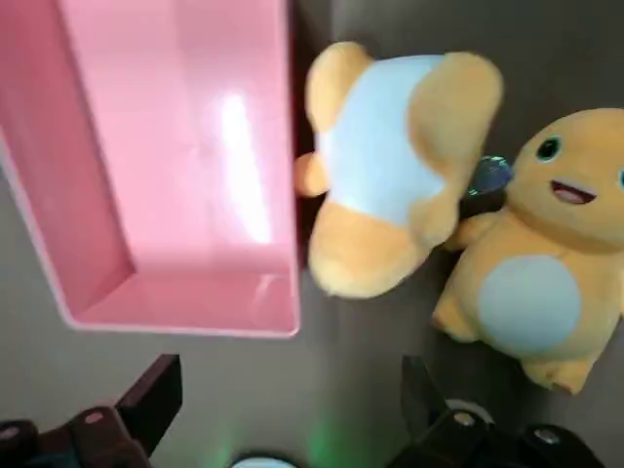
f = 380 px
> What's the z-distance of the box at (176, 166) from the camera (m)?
0.403 m.
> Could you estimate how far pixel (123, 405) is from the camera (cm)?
10.8 cm.
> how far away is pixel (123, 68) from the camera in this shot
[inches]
14.4 in.
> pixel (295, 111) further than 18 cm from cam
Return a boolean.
True
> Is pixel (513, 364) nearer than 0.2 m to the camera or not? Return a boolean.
False
